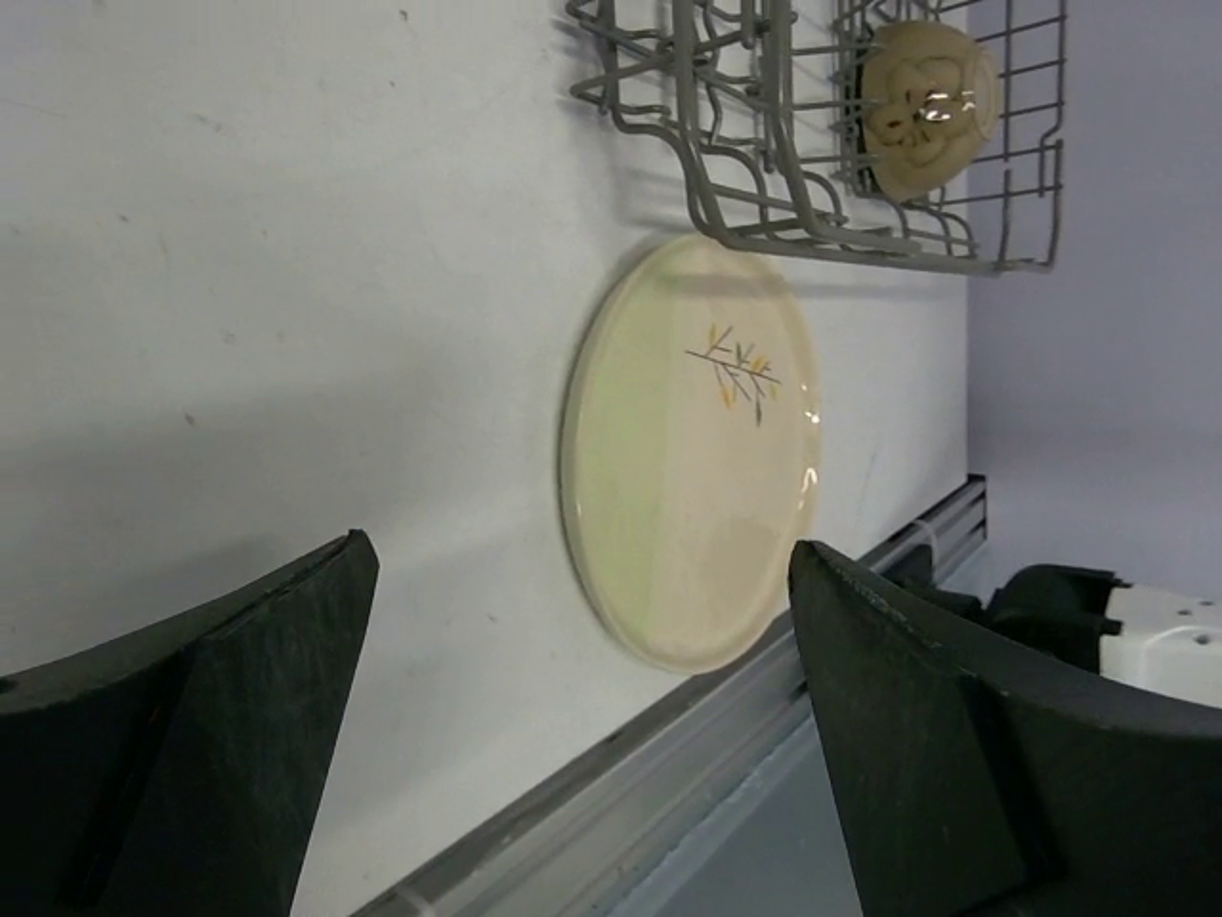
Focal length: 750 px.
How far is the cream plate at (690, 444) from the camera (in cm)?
35.8
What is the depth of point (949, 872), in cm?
8.1
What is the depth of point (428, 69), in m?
0.238
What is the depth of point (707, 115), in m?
0.357
